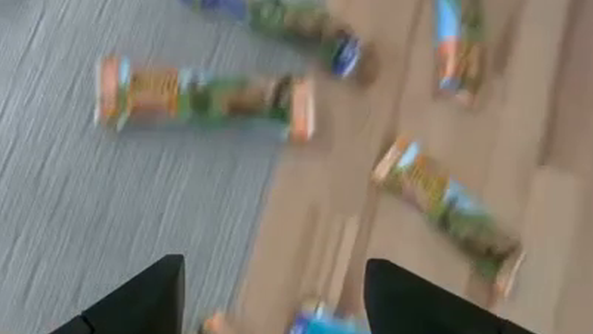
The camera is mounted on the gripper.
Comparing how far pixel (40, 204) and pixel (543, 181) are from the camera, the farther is pixel (543, 181).
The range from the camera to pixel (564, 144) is 41.4 cm.
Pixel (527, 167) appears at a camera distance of 39.9 cm.
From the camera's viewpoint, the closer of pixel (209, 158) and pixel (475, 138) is pixel (209, 158).
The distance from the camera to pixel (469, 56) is 37.9 cm.
